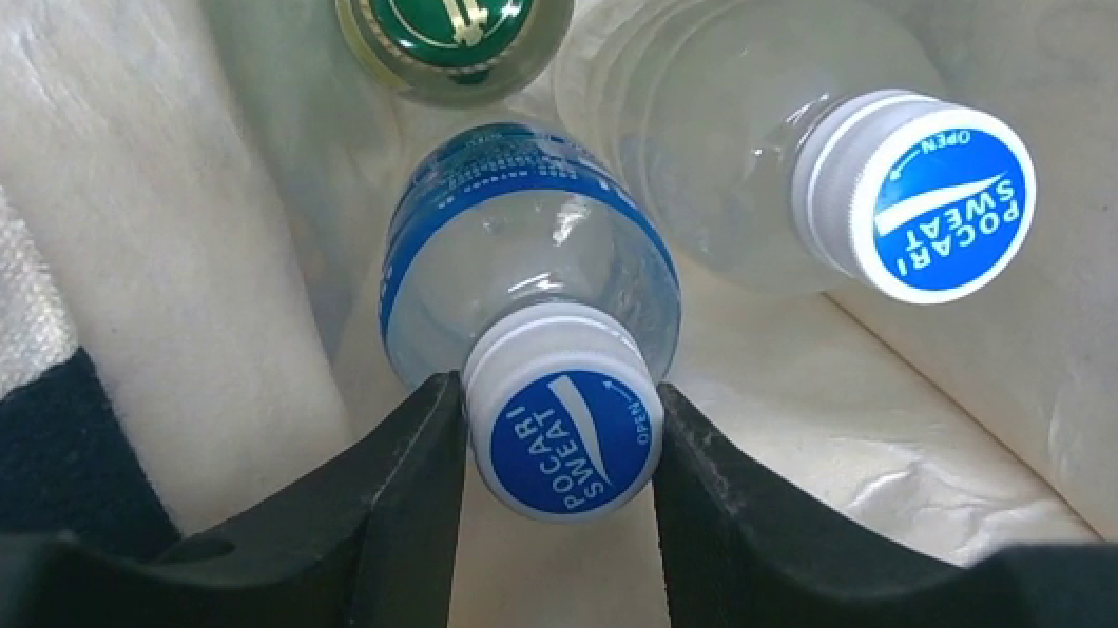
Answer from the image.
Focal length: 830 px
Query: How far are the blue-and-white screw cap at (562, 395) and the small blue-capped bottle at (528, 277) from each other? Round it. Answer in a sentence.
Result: The distance separating the blue-and-white screw cap at (562, 395) and the small blue-capped bottle at (528, 277) is roughly 4 centimeters.
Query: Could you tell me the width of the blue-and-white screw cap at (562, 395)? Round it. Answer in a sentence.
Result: Side to side, the width of the blue-and-white screw cap at (562, 395) is about 3 centimeters.
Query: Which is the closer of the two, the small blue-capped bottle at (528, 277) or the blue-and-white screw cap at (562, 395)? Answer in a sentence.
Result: Between the small blue-capped bottle at (528, 277) and the blue-and-white screw cap at (562, 395), the one closer to the camera is the blue-and-white screw cap.
